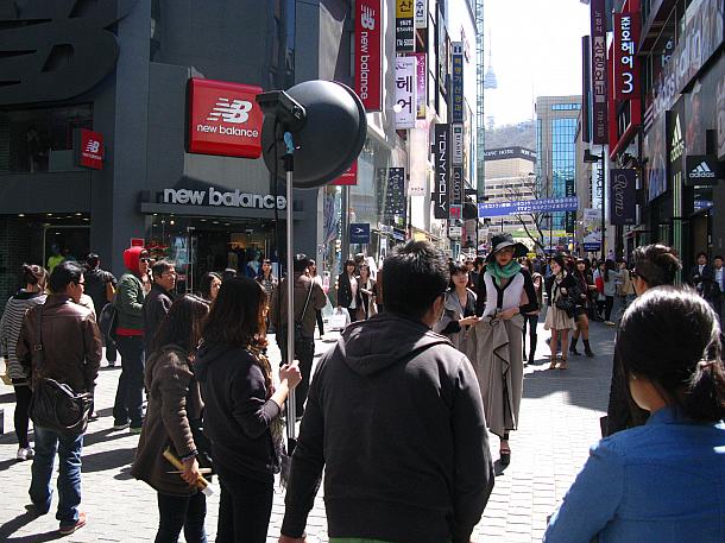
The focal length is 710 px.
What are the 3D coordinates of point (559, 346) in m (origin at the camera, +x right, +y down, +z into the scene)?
(4.26, 1.62, 15.29)

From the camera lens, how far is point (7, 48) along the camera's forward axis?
2085cm

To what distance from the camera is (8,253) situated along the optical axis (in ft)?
72.2

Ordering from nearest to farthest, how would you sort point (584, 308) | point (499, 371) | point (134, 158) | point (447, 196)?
point (499, 371) → point (584, 308) → point (134, 158) → point (447, 196)

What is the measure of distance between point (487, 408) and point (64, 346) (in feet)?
12.1

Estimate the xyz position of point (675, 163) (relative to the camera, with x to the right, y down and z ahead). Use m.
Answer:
(10.10, -3.49, 22.77)

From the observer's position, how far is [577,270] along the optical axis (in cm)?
1338

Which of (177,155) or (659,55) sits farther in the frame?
(659,55)

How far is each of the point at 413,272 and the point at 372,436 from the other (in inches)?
23.0

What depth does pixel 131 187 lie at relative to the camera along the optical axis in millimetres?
20427

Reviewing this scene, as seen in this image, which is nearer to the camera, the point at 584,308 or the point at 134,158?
the point at 584,308

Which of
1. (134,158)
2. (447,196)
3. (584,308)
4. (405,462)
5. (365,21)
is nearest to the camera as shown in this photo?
(405,462)

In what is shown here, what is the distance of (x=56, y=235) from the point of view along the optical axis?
71.9 feet

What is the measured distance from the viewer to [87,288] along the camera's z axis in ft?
40.8

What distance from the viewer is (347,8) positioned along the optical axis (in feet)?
88.9

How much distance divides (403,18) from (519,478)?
1346 inches

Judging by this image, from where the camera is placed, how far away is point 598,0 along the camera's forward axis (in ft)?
120

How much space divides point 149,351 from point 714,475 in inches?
229

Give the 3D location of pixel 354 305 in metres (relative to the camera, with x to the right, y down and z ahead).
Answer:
(-0.15, 0.69, 14.05)

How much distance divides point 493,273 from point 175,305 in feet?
12.9

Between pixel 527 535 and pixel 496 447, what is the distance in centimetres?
240

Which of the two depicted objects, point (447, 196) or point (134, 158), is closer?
point (134, 158)

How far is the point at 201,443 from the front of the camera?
12.6ft
